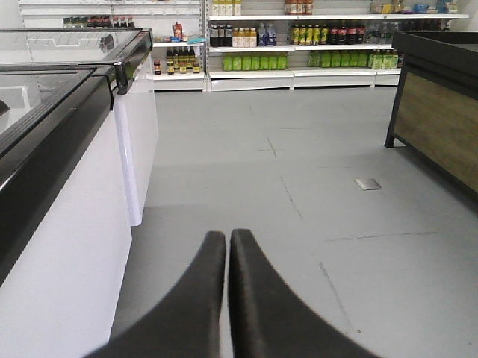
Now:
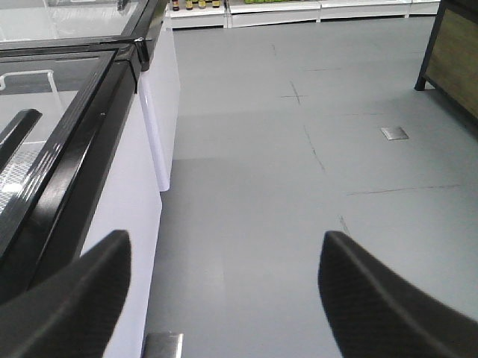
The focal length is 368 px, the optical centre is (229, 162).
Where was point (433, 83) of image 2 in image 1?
[401, 139]
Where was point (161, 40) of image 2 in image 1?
[141, 82]
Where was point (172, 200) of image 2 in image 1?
[143, 244]
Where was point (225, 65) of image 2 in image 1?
[204, 122]
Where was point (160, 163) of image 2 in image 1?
[132, 193]
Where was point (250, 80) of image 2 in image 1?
[228, 135]
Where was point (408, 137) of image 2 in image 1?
[382, 188]
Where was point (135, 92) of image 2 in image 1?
[110, 109]
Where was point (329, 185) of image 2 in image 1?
[307, 231]
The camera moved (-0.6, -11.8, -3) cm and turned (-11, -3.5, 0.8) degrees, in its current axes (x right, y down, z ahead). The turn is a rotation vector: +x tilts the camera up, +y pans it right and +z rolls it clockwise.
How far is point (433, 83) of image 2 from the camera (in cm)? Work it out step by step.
Match in image 1: (401, 139)
Lens distortion: small
Without the rotation = (401, 139) rotated by (11, 3.5, -0.8) degrees = (435, 62)
Shift in y = 62 - 83 = -21 px
Pixels from centre = 62 - 162 = -100 px
Depth = (focal length · move down - pixels from centre · move ahead) / shift = (368 · (-11.8) - (-100) · (-3)) / (-21) = (-4342.4 - 300) / (-21) = -4642.4 / (-21) = 221.1 cm
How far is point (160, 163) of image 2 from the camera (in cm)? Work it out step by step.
Match in image 1: (132, 193)
Lens distortion: small
Without the rotation = (132, 193) rotated by (11, 3.5, -0.8) degrees = (156, 123)
Shift in y = 123 - 163 = -40 px
Pixels from centre = 123 - 162 = -39 px
Depth = (focal length · move down - pixels from centre · move ahead) / shift = (368 · (-11.8) - (-39) · (-3)) / (-40) = (-4342.4 - 117) / (-40) = -4459.4 / (-40) = 111.5 cm
